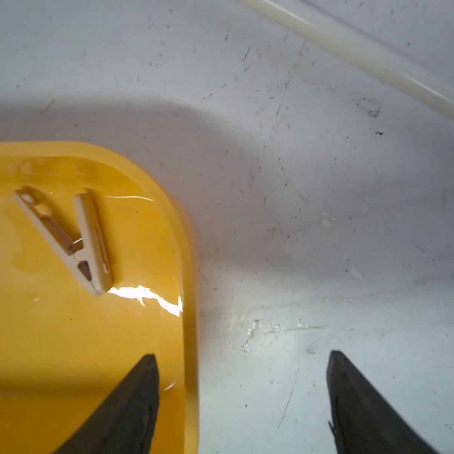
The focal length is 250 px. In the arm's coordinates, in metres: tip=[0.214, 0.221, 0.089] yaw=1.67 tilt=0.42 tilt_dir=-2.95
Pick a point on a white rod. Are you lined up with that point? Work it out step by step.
White rod: pixel (321, 29)
Spot straight below the gripper: (245, 299)
Gap right in the image ≈ 0.044 m
Gap up in the image ≈ 0.157 m
Image right, in the arm's axes = (cos(yaw), sin(yaw)) = (cos(1.67), sin(1.67)) = (-0.099, 0.995)
Image up, in the arm's axes = (-sin(yaw), cos(yaw)) = (-0.995, -0.099)
Move = gap right × image right + gap up × image up = 0.044 × (-0.099, 0.995) + 0.157 × (-0.995, -0.099) = (-0.161, 0.028) m
Goal = tip + move = (0.214, 0.221) + (-0.161, 0.028) = (0.053, 0.249) m
Distance to move = √((-0.161)² + 0.028²) = 0.163 m
Lined up (within 0.02 m)? 0.163 ≥ 0.02, so no
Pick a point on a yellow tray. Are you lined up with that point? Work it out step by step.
Yellow tray: pixel (8, 352)
Spot straight below the gripper: (245, 299)
Gap right in the image ≈ -0.163 m
Gap up in the image ≈ -0.038 m
Image right, in the arm's axes = (cos(yaw), sin(yaw)) = (cos(1.67), sin(1.67)) = (-0.099, 0.995)
Image up, in the arm's axes = (-sin(yaw), cos(yaw)) = (-0.995, -0.099)
Move = gap right × image right + gap up × image up = -0.163 × (-0.099, 0.995) + (-0.038) × (-0.995, -0.099) = (0.054, -0.158) m
Goal = tip + move = (0.214, 0.221) + (0.054, -0.158) = (0.268, 0.063) m
Distance to move = √(0.054² + (-0.158)²) = 0.167 m
Lined up (within 0.02 m)? 0.167 ≥ 0.02, so no
